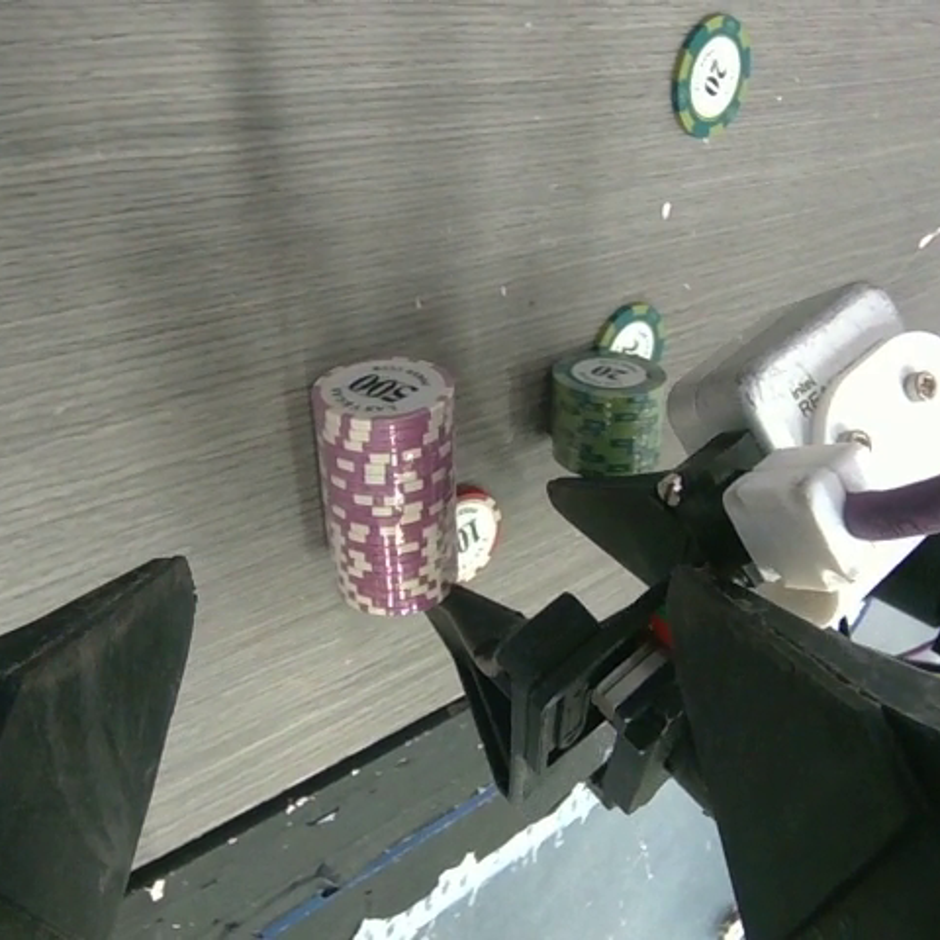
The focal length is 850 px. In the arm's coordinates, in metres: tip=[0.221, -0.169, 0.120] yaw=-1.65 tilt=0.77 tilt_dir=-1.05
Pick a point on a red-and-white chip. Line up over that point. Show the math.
Red-and-white chip: at (476, 508)
Where the gripper would land: (179, 399)
Error right in the picture ≈ 0.102 m
Error up in the picture ≈ -0.066 m
Picture right, in the arm's axes = (cos(yaw), sin(yaw)) = (cos(-1.65), sin(-1.65)) = (-0.079, -0.997)
Picture up, in the arm's axes = (-sin(yaw), cos(yaw)) = (0.997, -0.079)
Move = error right × picture right + error up × picture up = 0.102 × (-0.079, -0.997) + (-0.066) × (0.997, -0.079) = (-0.074, -0.096) m
New position = tip + move = (0.221, -0.169) + (-0.074, -0.096) = (0.147, -0.265) m
Distance to move = √((-0.074)² + (-0.096)²) = 0.121 m
Lined up before moving (within 0.02 m)? 0.121 ≥ 0.02, so no
